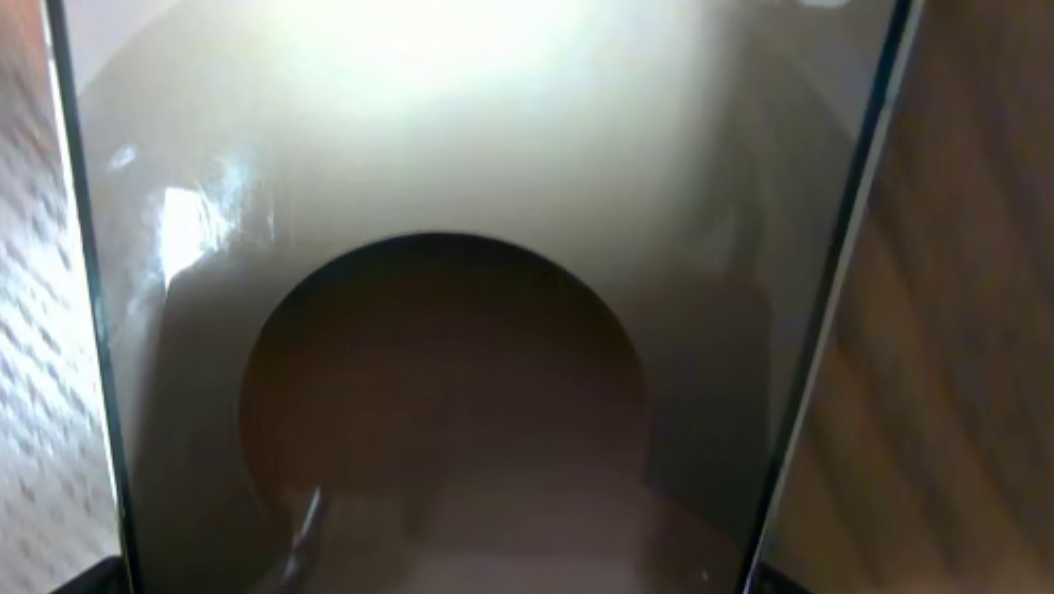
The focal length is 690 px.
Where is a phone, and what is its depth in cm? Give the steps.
Position in the image: (469, 196)
Opposite edges: (100, 356), (817, 356)
Size in the image = 817 - 100 = 717 px
Real size: about 8.7 cm
Distance = focal length * real size / size in the image = 690 * 8.7 / 717 = 8.4 cm
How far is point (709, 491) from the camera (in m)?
0.088
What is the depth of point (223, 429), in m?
0.086
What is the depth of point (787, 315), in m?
0.080
